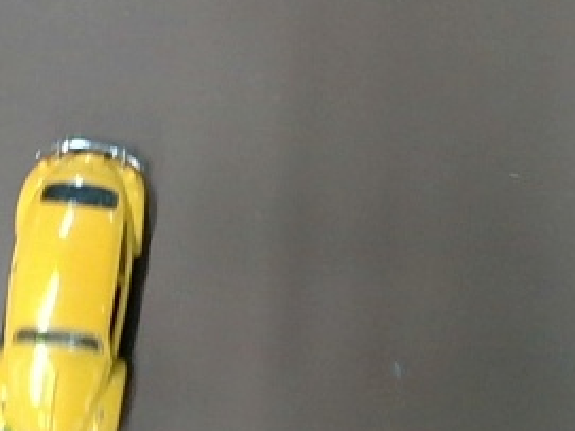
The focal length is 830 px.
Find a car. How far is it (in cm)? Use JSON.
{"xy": [66, 304], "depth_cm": 28.3}
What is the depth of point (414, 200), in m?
0.34
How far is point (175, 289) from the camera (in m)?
0.32
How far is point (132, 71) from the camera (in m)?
0.33
